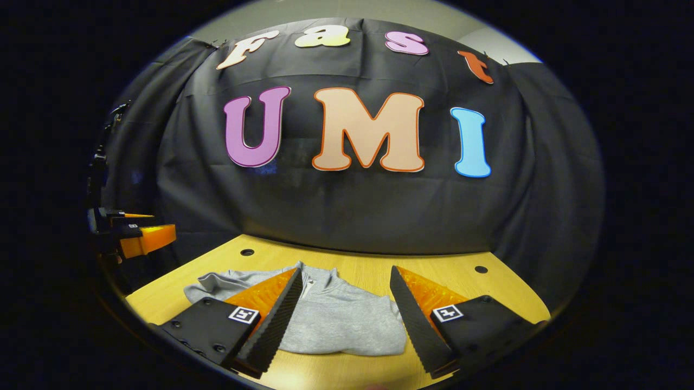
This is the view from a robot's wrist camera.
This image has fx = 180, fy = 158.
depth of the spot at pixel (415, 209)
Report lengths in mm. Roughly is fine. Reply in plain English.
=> The distance between the camera and the spot at pixel (415, 209) comes out to 516 millimeters.
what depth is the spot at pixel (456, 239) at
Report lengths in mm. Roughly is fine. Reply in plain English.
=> The spot at pixel (456, 239) lies at roughly 522 millimeters from the camera.
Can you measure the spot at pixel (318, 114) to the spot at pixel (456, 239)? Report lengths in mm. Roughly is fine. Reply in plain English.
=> The distance of the spot at pixel (318, 114) from the spot at pixel (456, 239) is about 669 millimeters.
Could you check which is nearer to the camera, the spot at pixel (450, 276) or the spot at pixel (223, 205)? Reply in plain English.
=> Comparing the spot at pixel (450, 276) with the spot at pixel (223, 205), the nearer to the camera is the spot at pixel (450, 276).
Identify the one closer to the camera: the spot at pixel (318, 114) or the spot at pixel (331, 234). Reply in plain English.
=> In the depth comparison of the spot at pixel (318, 114) and the spot at pixel (331, 234), the closer one is the spot at pixel (318, 114).
